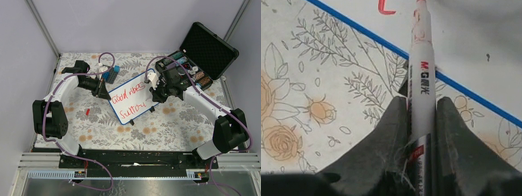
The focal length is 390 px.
<question>Which is nearer to us in this shot, the spot at [344, 83] or the white marker at [421, 73]?</question>
<answer>the white marker at [421, 73]</answer>
<question>Estimate the distance that separates the spot at [466, 29] and the white marker at [421, 73]. (Unit: centimetres) Roughly is fine.</question>
<answer>about 6 cm</answer>
<question>distance from the spot at [512, 36] to the spot at [344, 83]? (Unit: centimetres) Roughly is fine.</question>
<answer>about 14 cm</answer>
<question>Give the 3D distance separating the spot at [495, 65] and the spot at [459, 55]. (Unit: centimetres) Roughly is fine.</question>
<answer>about 2 cm</answer>
<question>Looking at this photo, what's the depth of the spot at [331, 13]? (Unit: centimetres) Roughly is fine.</question>
<answer>about 24 cm</answer>
<question>The spot at [331, 13] to the spot at [443, 23], how far? (Unit: centimetres) Roughly is fine.</question>
<answer>about 8 cm</answer>
